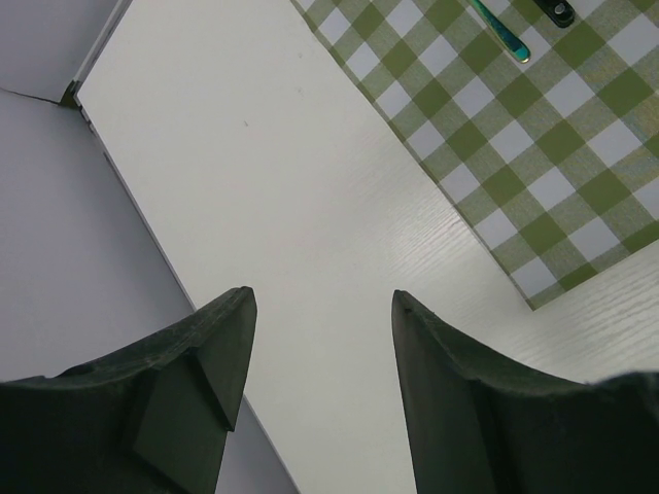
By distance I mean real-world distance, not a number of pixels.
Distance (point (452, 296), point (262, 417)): 10.2 in.
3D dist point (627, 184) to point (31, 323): 20.8 in.
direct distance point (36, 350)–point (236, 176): 10.1 in.
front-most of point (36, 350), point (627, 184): Point (627, 184).
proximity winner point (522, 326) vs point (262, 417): Point (522, 326).
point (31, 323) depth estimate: 15.3 in.
